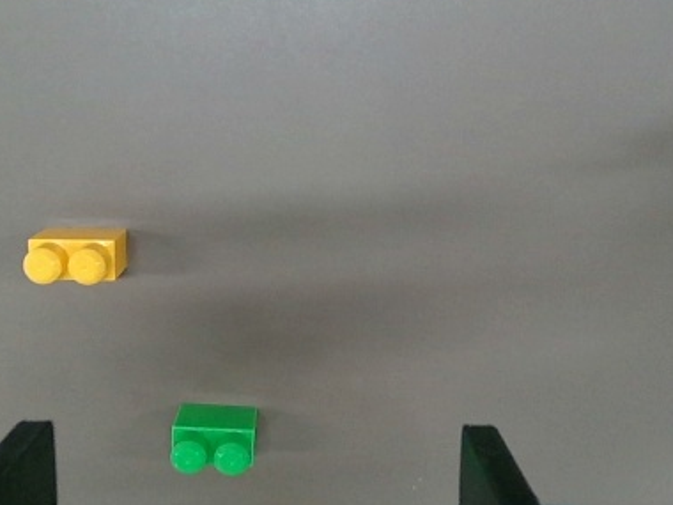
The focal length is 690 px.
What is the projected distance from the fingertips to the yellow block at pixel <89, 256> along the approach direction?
31.1 cm

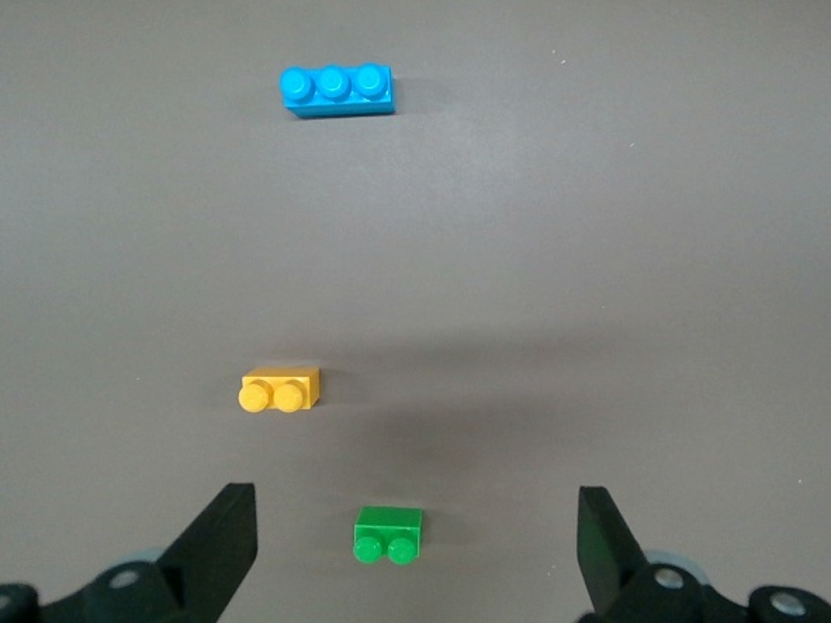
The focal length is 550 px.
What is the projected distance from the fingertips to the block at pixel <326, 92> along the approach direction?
31.6 cm

